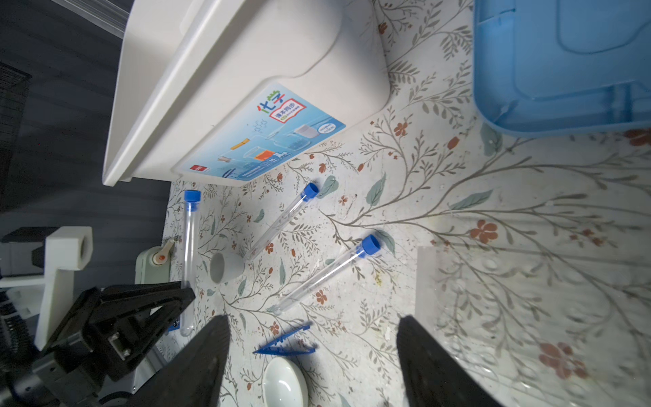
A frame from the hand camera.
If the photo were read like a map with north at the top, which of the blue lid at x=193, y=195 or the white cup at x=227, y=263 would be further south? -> the white cup
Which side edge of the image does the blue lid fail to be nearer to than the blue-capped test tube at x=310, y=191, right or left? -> right
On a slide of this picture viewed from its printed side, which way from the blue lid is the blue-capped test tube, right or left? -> right
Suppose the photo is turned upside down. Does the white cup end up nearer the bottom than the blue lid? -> no
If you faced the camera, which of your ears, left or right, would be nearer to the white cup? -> right
